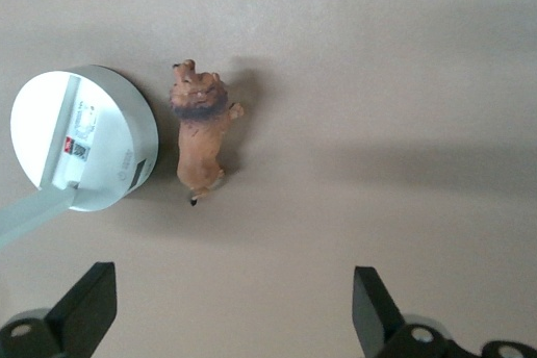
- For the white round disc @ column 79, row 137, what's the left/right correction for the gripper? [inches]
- Left 5.4 in
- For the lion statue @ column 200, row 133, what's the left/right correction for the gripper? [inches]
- Left 1.1 in
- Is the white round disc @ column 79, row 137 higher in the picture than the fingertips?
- Yes
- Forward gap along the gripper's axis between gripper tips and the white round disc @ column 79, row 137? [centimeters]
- 16.8 cm
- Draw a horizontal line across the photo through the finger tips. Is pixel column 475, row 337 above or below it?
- Below
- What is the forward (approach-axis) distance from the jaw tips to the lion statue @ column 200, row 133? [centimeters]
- 10.1 cm
